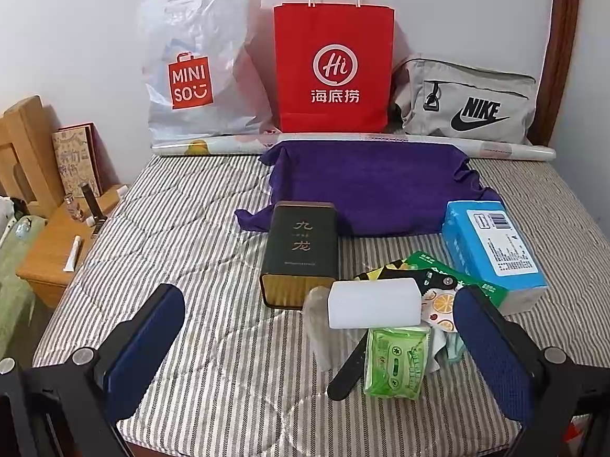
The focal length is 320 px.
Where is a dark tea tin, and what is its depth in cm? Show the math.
Position in the image: (301, 251)
Endpoints: (264, 254), (338, 256)
Apparent span = √((338 − 264)² + (256 − 254)²) = 74 px
Real span ≈ 7.7 cm
Depth = focal length × real span ÷ apparent span = 320 × 7.7 ÷ 74 = 33.3 cm
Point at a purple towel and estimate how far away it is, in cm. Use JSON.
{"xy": [372, 182], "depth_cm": 53.9}
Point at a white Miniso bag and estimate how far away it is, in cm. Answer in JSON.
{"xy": [200, 67], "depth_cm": 51.8}
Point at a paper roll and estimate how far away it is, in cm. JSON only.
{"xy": [508, 148], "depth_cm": 60.8}
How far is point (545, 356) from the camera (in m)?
0.063
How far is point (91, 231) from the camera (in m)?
0.664
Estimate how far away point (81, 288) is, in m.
0.342
